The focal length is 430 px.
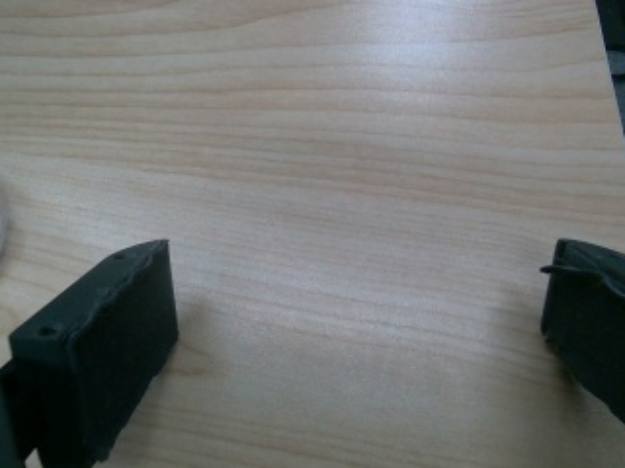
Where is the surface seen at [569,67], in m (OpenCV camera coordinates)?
(0.085, -0.056, 0.138)

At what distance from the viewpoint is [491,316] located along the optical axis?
0.100 metres

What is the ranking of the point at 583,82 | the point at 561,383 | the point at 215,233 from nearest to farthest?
the point at 561,383 → the point at 215,233 → the point at 583,82

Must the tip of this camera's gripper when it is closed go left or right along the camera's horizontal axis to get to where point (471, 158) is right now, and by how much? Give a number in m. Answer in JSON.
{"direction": "right", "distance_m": 0.034}

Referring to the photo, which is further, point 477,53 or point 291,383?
point 477,53

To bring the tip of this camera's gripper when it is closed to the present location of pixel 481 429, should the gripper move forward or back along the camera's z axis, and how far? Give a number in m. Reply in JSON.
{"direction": "back", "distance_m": 0.024}

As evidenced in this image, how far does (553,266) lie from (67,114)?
0.468ft

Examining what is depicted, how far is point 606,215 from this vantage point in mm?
112

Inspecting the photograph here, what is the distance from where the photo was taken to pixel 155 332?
78 millimetres

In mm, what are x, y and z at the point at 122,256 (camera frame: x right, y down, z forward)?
(-34, 4, 77)

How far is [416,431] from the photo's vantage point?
89 millimetres

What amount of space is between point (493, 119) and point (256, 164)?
7.3 centimetres

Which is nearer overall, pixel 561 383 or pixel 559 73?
pixel 561 383

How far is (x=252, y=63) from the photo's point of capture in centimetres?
14.4

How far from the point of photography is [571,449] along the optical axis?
0.086 metres

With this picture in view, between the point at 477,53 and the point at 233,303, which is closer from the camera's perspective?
the point at 233,303

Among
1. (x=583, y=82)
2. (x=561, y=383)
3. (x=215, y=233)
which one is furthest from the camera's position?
(x=583, y=82)

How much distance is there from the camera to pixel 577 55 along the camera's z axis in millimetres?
140

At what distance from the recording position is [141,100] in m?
0.137

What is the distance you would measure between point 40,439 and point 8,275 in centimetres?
6.6

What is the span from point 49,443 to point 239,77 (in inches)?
4.52

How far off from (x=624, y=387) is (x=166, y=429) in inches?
3.41

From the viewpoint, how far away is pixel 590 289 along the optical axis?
0.072m

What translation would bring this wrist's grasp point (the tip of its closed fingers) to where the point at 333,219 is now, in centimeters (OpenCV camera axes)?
(-0.6, -1.0, 0.2)

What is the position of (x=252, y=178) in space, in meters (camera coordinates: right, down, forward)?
(-0.017, -0.016, 0.121)

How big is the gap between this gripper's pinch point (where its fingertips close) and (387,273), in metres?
0.010

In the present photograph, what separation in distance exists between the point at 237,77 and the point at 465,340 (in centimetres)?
10.7
